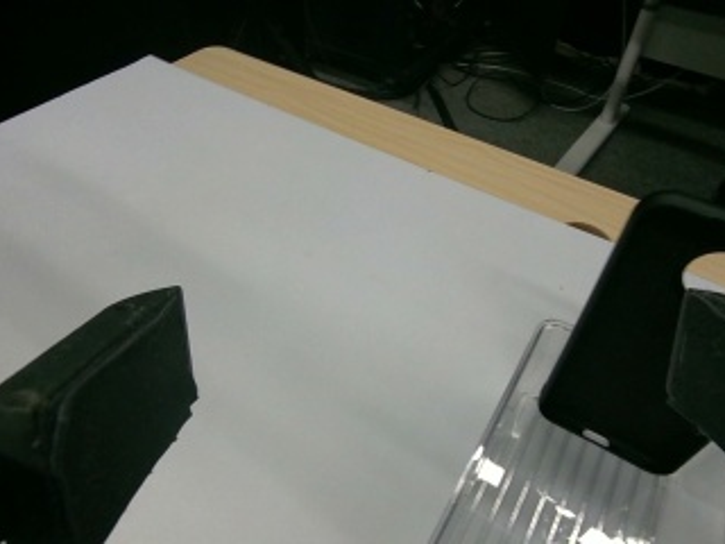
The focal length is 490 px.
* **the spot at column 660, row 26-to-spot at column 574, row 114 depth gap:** 32 cm
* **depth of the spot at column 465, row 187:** 43 cm
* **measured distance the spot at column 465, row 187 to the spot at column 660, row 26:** 130 cm
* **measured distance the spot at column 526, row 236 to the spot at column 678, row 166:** 138 cm
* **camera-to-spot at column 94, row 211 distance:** 42 cm
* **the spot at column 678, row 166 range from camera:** 145 cm
